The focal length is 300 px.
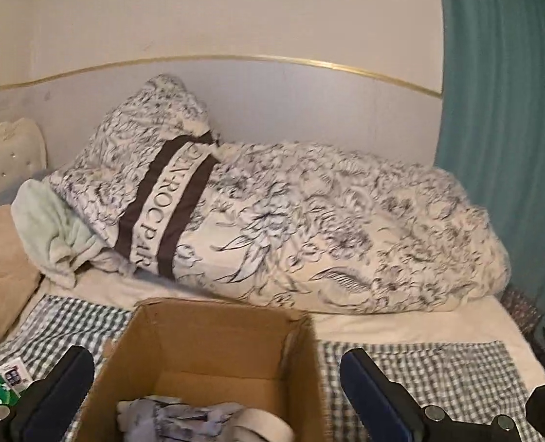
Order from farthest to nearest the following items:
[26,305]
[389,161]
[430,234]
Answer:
1. [389,161]
2. [430,234]
3. [26,305]

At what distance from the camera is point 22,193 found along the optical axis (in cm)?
58.2

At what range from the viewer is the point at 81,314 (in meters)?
0.49

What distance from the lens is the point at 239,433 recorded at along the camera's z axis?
283mm

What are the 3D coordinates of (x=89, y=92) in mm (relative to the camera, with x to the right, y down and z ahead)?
(-855, -682, 1193)

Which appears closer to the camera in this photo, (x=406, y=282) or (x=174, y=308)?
(x=174, y=308)

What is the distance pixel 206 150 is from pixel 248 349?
503mm

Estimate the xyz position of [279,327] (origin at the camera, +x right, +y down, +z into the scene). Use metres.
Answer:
(0.012, 0.139, 0.380)

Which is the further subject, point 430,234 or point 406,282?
point 430,234

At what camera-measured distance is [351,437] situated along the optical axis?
0.34m

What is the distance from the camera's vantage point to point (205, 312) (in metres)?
0.37

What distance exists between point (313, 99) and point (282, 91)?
5.10 inches

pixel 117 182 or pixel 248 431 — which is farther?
pixel 117 182

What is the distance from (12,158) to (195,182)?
1.20m

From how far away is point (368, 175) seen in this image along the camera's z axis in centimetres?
81.7

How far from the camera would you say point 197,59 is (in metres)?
1.14

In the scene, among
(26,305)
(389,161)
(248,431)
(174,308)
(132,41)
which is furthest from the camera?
(132,41)

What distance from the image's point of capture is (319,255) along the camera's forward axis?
584 mm

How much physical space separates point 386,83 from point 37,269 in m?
1.39

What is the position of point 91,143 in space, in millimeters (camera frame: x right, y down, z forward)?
(-636, -309, 923)

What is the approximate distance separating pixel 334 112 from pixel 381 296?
2.820 feet

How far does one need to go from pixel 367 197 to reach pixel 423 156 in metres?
0.66

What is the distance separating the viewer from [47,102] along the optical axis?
1.21 meters
